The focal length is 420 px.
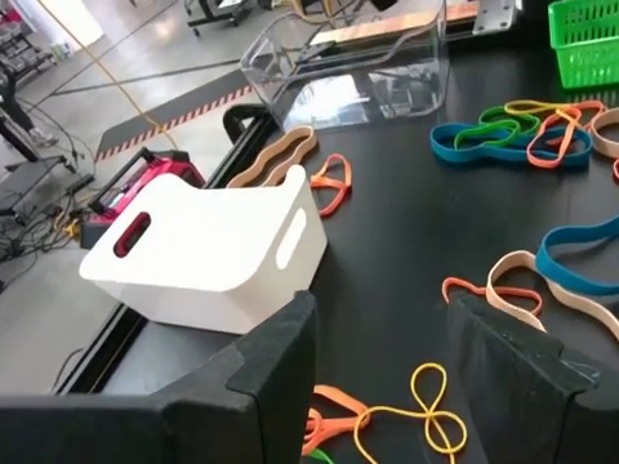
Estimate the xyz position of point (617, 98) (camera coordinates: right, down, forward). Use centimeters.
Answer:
(31.0, -13.5, 39.2)

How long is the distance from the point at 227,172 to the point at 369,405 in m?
0.364

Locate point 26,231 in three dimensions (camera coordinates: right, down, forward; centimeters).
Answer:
(-174.8, -0.4, 273.8)

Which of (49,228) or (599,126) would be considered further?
(49,228)

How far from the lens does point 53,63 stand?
17.741 feet

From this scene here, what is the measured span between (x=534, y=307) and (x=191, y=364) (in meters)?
0.285

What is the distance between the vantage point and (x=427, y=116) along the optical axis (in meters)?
0.497

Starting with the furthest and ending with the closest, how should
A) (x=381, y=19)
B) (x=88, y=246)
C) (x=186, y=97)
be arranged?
(x=186, y=97) > (x=88, y=246) > (x=381, y=19)

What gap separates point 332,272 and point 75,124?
163.96 inches

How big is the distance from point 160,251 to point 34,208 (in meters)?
2.951

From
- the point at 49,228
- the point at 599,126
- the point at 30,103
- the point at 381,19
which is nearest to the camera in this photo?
the point at 599,126

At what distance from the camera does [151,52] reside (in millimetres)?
4641

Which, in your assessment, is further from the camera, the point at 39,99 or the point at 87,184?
the point at 39,99

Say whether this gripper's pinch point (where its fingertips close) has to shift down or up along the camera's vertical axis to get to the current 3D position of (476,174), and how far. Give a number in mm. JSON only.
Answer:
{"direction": "up", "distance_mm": 77}

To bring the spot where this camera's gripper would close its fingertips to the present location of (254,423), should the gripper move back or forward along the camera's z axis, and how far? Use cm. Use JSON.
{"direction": "back", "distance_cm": 4.9}

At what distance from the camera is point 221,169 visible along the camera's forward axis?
0.556 m

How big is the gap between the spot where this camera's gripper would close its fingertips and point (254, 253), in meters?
0.216

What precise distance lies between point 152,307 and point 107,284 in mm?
42

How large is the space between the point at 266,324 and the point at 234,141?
0.596 m

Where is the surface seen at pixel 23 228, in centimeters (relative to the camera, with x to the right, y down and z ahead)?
(-178.3, -2.0, 276.9)

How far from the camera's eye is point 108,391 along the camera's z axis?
389mm

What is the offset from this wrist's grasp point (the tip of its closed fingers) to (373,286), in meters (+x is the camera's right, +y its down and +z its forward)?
(0.035, 0.027, 0.246)

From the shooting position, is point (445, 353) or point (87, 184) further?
point (87, 184)

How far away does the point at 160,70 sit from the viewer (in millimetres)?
4090

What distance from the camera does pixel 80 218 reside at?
2524 millimetres

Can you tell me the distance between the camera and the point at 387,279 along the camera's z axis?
1.159 feet

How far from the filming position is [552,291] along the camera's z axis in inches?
11.11
